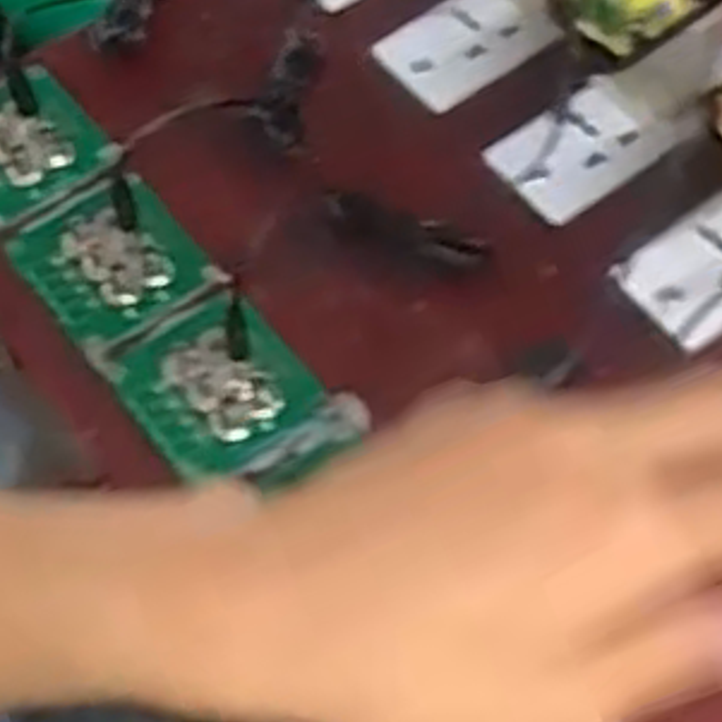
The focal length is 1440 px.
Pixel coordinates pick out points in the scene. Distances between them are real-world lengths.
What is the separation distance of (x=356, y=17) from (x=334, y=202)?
151 mm

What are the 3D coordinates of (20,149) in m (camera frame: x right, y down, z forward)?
(-0.141, -0.087, 0.585)

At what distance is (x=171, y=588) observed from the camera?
34.4 centimetres

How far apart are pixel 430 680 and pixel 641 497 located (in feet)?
0.22

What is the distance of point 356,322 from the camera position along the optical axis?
0.57 m

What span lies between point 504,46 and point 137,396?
22.3 centimetres

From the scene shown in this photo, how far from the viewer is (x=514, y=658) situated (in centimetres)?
34.3

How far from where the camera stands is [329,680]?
34.4 cm

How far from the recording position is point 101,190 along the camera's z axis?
1.885ft

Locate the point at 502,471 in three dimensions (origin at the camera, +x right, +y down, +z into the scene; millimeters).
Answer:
(34, 26, 350)

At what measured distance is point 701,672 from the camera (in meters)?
0.38

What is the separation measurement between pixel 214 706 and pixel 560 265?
27.3 centimetres

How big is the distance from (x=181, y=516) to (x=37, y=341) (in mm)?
244

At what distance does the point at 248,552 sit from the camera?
0.35 meters

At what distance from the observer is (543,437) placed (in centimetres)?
35.5

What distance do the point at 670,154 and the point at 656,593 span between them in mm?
265

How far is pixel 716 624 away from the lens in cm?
38.2

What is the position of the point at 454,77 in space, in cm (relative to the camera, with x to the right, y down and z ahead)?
(4.0, -12.2, 61.5)
